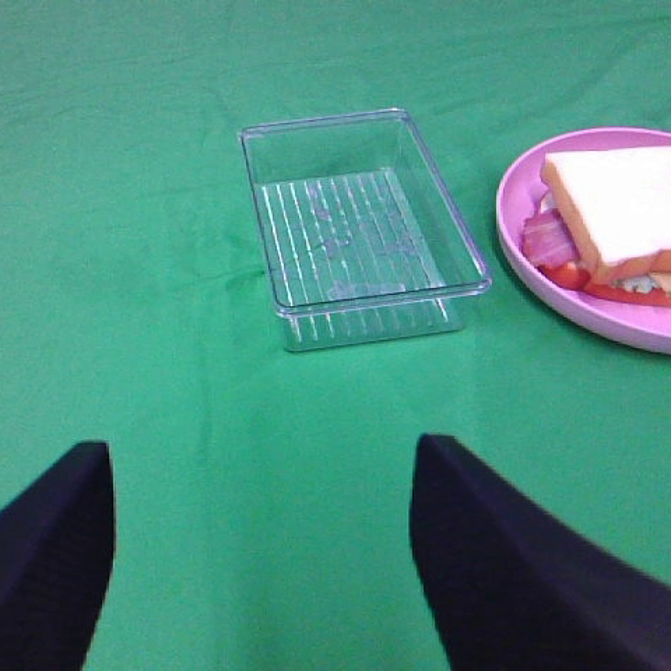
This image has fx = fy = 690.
The lateral correction needed for the sandwich at <617, 231> is to the right.
Along the tool axis, the sandwich at <617, 231> sits beyond the tool tip by 32 centimeters.
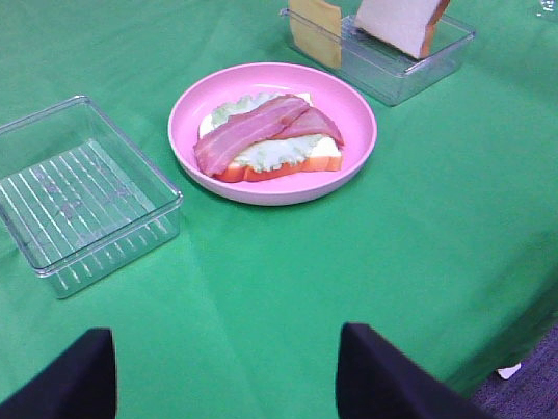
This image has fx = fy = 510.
The lateral correction needed for the bacon at <286, 116> is to the right.
Along the tool axis, the bacon at <286, 116> sits beyond the tool tip by 42 centimeters.
